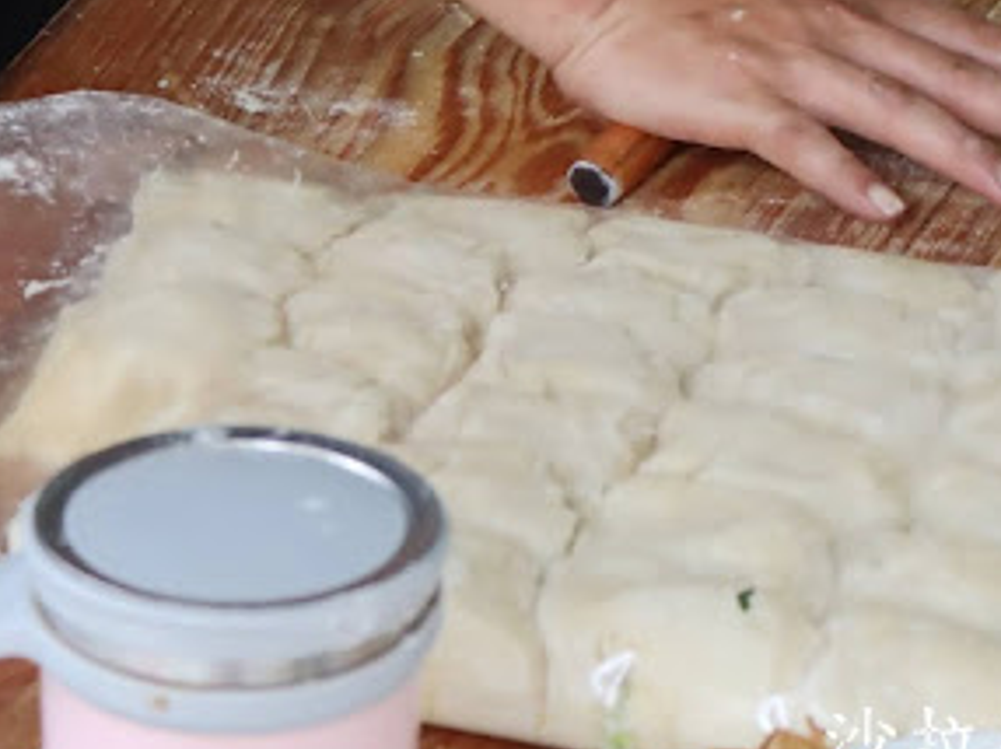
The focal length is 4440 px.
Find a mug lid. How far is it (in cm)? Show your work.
Pixel: (236, 554)
Edge pixels: (40, 558), (442, 554)
Apparent size = sqrt((442 - 40)^2 + (558 - 554)^2) = 402 px
Actual size ≈ 8.7 cm
Depth = focal length * actual size / apparent size = 4440 * 8.7 / 402 = 96.1 cm
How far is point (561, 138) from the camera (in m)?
1.506
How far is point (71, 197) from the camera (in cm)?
142.1
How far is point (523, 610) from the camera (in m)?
1.213
